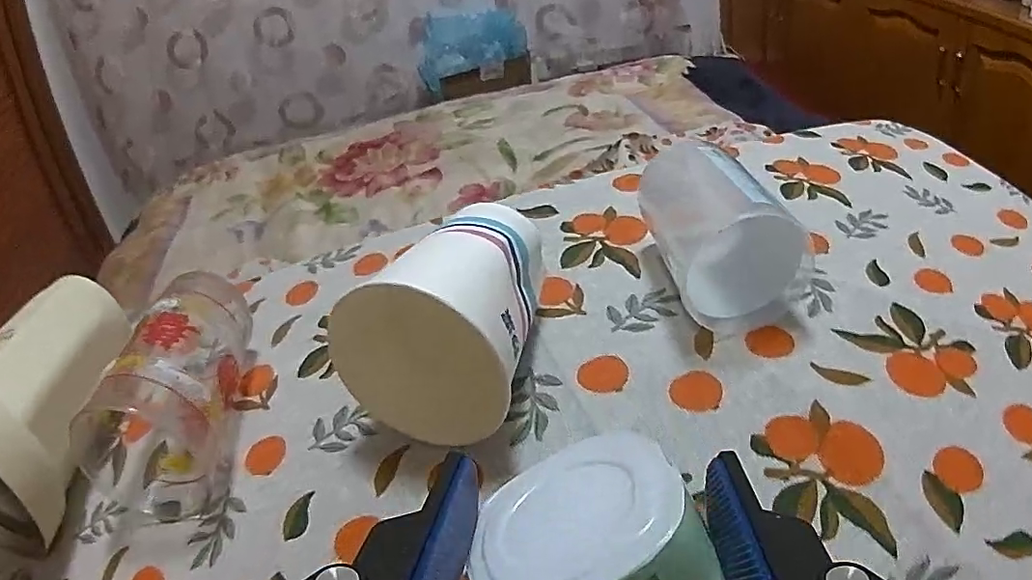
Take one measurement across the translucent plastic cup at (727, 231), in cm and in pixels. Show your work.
True span ≈ 9.0 cm
Edges: (686, 142), (769, 321)
Span in pixels = sqrt((769 - 686)^2 + (321 - 142)^2) = 197 px
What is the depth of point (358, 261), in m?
0.324
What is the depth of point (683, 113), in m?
1.156
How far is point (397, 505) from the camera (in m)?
0.197
